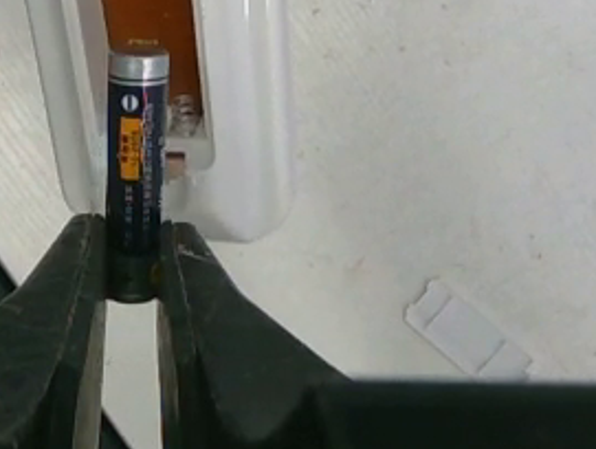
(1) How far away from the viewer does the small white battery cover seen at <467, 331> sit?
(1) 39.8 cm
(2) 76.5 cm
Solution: (1)
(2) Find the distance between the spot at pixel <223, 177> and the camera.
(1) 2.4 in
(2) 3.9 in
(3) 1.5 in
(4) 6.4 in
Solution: (4)
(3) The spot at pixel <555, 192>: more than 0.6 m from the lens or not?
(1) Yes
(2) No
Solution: (2)
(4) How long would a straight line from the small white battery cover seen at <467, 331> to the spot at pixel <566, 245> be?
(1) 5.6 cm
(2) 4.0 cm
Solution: (1)
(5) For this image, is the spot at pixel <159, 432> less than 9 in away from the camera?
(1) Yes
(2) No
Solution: (2)
